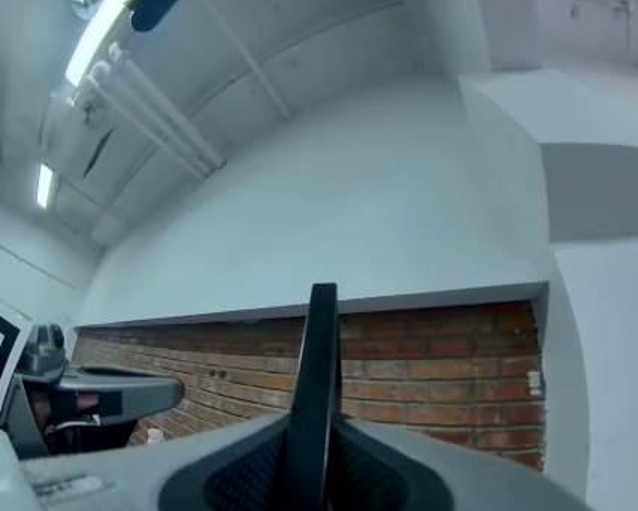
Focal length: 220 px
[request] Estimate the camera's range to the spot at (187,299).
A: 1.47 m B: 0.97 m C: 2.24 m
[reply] B: 0.97 m
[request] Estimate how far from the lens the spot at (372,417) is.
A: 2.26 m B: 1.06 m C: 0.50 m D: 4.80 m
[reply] C: 0.50 m
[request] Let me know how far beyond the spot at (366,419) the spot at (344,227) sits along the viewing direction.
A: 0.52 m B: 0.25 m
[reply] B: 0.25 m
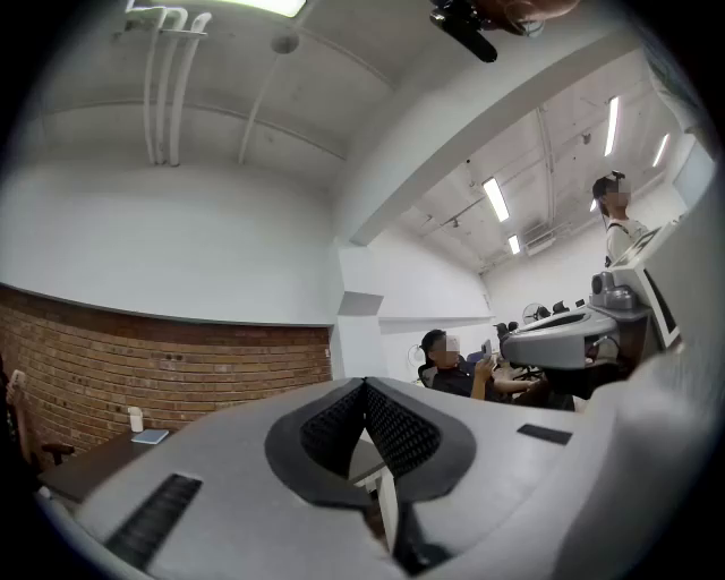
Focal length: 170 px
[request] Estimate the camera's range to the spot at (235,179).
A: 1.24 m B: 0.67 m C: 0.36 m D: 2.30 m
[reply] A: 1.24 m
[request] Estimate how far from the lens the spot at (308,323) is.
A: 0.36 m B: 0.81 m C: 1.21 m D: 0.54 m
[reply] C: 1.21 m
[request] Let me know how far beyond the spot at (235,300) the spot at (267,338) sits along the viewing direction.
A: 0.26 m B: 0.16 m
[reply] B: 0.16 m
